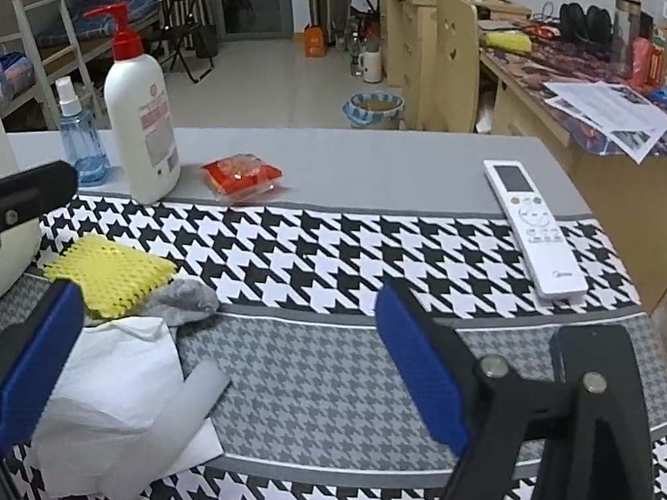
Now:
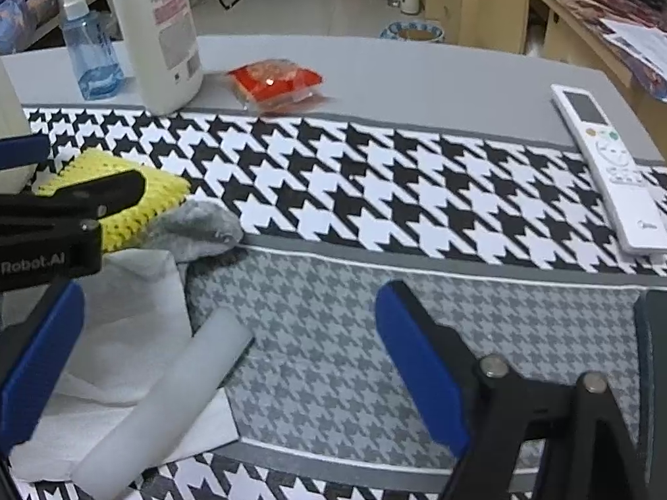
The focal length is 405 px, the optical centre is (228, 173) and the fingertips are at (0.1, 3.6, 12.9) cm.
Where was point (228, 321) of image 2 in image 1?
[211, 369]
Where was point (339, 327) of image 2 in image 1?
[296, 371]
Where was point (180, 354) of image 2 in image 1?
[175, 394]
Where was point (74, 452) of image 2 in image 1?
[99, 469]
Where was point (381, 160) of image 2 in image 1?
[329, 241]
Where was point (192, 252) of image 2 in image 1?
[180, 318]
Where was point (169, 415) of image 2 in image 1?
[169, 439]
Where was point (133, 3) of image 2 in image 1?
[125, 111]
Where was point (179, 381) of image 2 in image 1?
[175, 414]
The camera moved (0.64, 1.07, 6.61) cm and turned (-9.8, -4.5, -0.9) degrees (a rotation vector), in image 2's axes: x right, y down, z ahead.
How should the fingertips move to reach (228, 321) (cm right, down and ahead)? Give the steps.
Same point in image 1: (211, 369)
Lens distortion: too large to triangulate
Depth ≈ 18.0 cm
Right of the camera ≈ 0.0 cm
Down from the camera ≈ 6.9 cm
Offset = (right, down, depth) - fingertips = (0.0, 6.9, 18.0) - (0.1, 3.6, 12.9) = (-0.1, 3.3, 5.1) cm
Between the fingers? no
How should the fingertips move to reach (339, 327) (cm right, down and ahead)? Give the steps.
Same point in image 1: (296, 371)
Lens distortion: too large to triangulate
Depth ≈ 18.0 cm
Right of the camera ≈ 5.3 cm
Down from the camera ≈ 7.4 cm
Offset = (right, down, depth) - fingertips = (5.3, 7.4, 18.0) - (0.1, 3.6, 12.9) = (5.2, 3.8, 5.1) cm
Between the fingers? no
